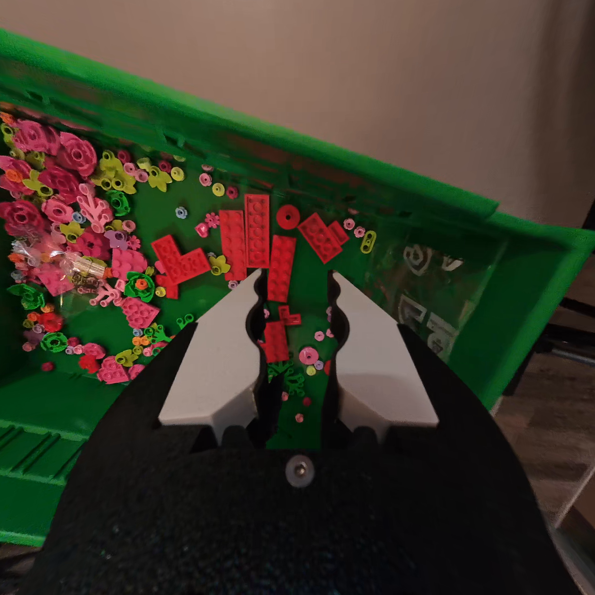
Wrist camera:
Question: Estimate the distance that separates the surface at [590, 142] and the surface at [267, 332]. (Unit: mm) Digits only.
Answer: 246

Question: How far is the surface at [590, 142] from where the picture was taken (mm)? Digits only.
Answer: 159

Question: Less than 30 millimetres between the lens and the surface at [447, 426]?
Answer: Nope

